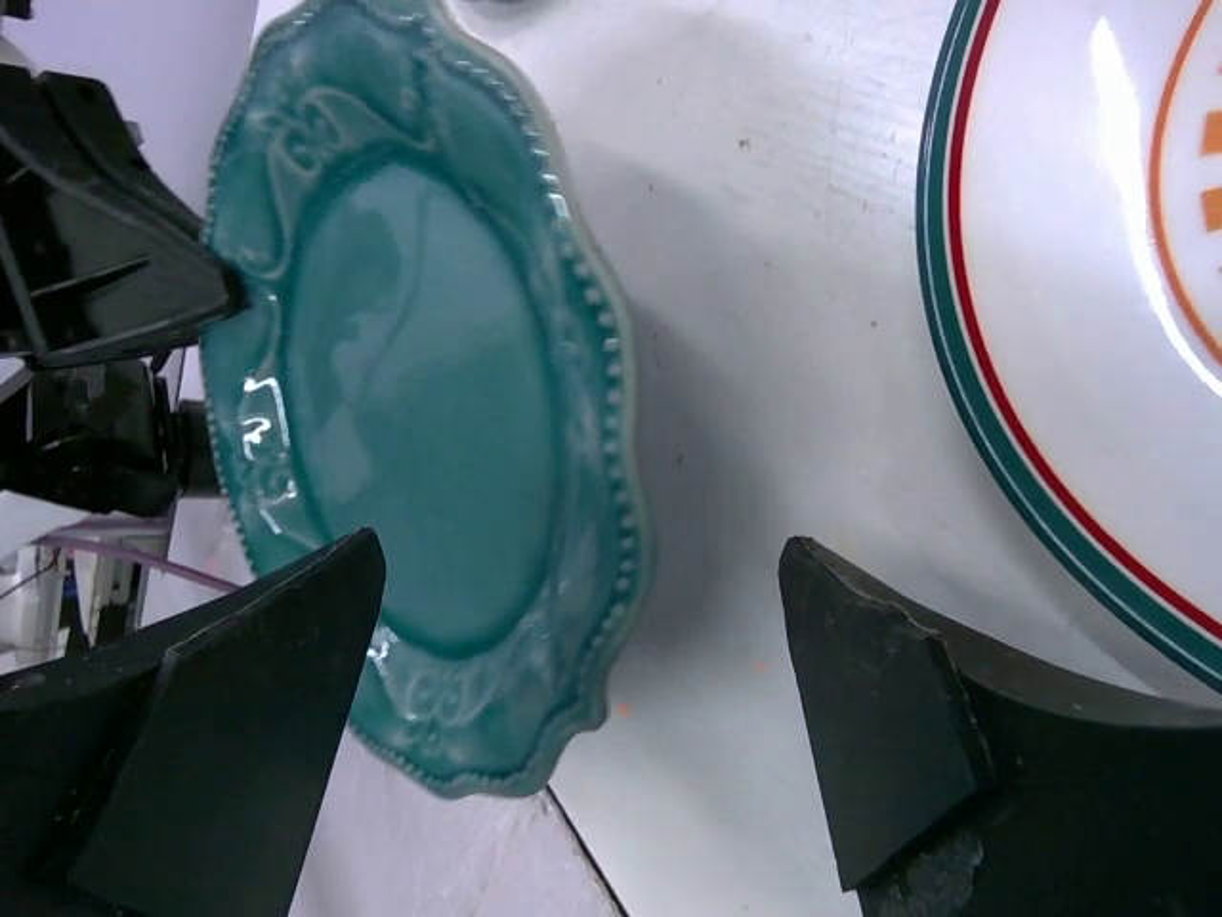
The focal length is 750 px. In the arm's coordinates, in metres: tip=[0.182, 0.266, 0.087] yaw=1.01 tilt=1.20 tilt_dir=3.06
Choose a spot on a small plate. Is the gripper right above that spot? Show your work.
Small plate: pixel (1072, 176)
Spot straight below the gripper: (579, 553)
Error right in the picture ≈ 0.072 m
Error up in the picture ≈ 0.073 m
Picture right, in the arm's axes = (cos(yaw), sin(yaw)) = (cos(1.01), sin(1.01)) = (0.532, 0.847)
Picture up, in the arm's axes = (-sin(yaw), cos(yaw)) = (-0.847, 0.532)
Move = error right · picture right + error up · picture up = 0.072 · (0.532, 0.847) + 0.073 · (-0.847, 0.532) = (-0.024, 0.100) m
New position = tip + move = (0.182, 0.266) + (-0.024, 0.100) = (0.158, 0.366) m
Length of the move = √((-0.024)² + 0.100²) = 0.103 m
Lined up (within 0.02 m)? 0.103 ≥ 0.02, so no
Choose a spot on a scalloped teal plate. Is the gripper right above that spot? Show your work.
Scalloped teal plate: pixel (422, 373)
Spot straight below the gripper: (579, 553)
Error right in the picture ≈ -0.052 m
Error up in the picture ≈ 0.044 m
Picture right, in the arm's axes = (cos(yaw), sin(yaw)) = (cos(1.01), sin(1.01)) = (0.532, 0.847)
Picture up, in the arm's axes = (-sin(yaw), cos(yaw)) = (-0.847, 0.532)
Move = error right · picture right + error up · picture up = -0.052 · (0.532, 0.847) + 0.044 · (-0.847, 0.532) = (-0.065, -0.021) m
New position = tip + move = (0.182, 0.266) + (-0.065, -0.021) = (0.117, 0.245) m
Length of the move = √((-0.065)² + (-0.021)²) = 0.068 m
Lined up (within 0.02 m)? 0.068 ≥ 0.02, so no
